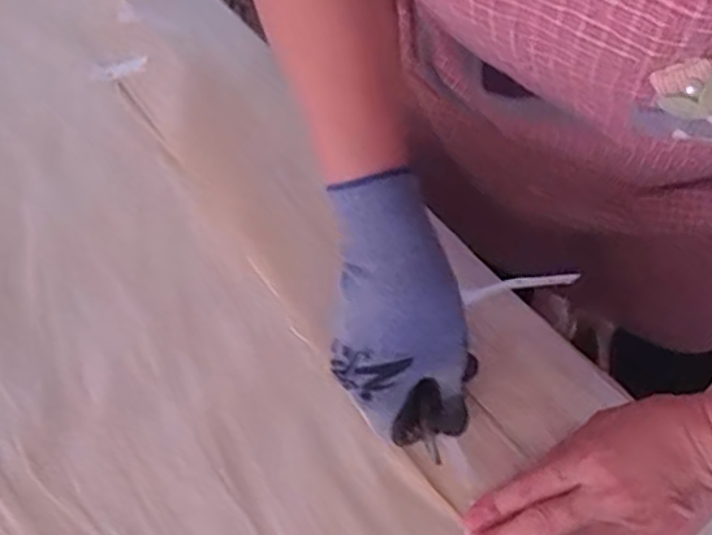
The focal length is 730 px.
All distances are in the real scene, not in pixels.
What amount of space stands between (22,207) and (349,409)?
0.949 ft

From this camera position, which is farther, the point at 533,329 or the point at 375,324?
the point at 533,329

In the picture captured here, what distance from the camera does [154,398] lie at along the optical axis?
50.0 cm

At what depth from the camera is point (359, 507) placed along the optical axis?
462 mm

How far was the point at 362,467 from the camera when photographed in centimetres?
47.1

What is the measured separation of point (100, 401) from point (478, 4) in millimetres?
368

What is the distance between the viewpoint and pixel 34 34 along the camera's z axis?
64.3 cm

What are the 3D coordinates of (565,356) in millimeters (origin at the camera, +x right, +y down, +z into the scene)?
(144, 61, 490)

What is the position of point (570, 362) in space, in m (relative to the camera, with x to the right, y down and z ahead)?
(0.147, 0.065, 0.489)

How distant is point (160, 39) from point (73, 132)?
102 millimetres

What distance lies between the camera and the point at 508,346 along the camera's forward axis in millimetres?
495

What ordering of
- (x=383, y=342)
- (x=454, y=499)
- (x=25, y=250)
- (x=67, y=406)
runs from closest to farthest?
(x=383, y=342)
(x=454, y=499)
(x=67, y=406)
(x=25, y=250)

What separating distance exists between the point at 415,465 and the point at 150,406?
7.14 inches

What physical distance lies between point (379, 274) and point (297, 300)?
0.463 feet

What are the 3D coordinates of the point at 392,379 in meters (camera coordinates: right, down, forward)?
(0.020, 0.061, 0.396)

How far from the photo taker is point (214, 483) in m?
0.471

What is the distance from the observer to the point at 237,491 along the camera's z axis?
0.468 m

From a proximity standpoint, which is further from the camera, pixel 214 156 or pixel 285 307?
pixel 214 156

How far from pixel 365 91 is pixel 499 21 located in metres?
0.124

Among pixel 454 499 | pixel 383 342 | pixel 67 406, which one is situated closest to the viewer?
pixel 383 342

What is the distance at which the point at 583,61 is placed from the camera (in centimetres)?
26.3

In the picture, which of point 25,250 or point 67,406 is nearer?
point 67,406

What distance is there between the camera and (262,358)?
1.651ft
